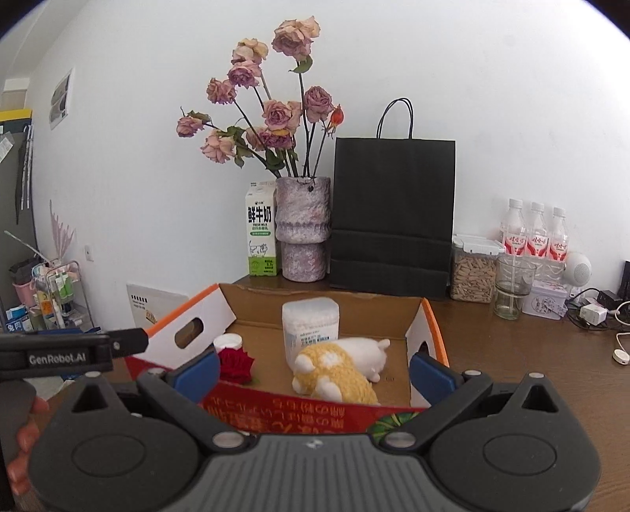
> Need depth of the spot at pixel x=548, y=163 from the camera.
(1) 118 millimetres
(2) 239 millimetres
(3) 485 millimetres
3
> Work out how far the milk carton at pixel x=260, y=229 is from the spot at pixel x=247, y=74.
(1) 120 millimetres
(2) 374 millimetres
(3) 212 millimetres
2
> What distance is the milk carton at pixel x=260, y=229 from the camera at?
(1) 1033 millimetres
(2) 1513 millimetres
(3) 705 millimetres
(4) 2216 millimetres
3
> Which one is deeper in the image, the spot at pixel x=247, y=74 or the spot at pixel x=501, y=301?
(1) the spot at pixel x=247, y=74
(2) the spot at pixel x=501, y=301
2
> The spot at pixel x=484, y=193 closer than 1000 millimetres to the lens?
(1) No
(2) Yes
2
